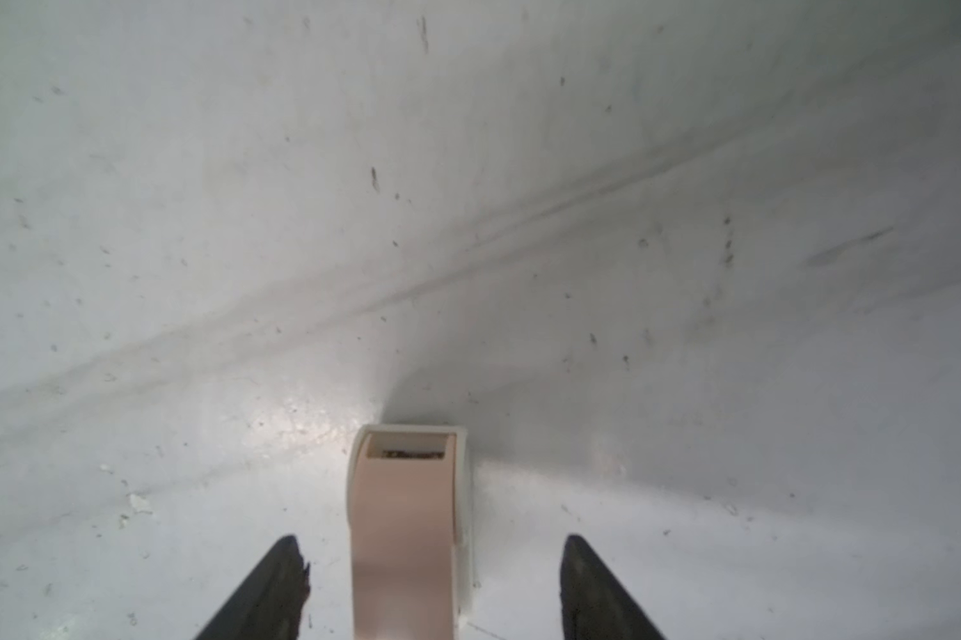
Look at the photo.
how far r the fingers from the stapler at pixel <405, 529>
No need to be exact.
1 centimeter.
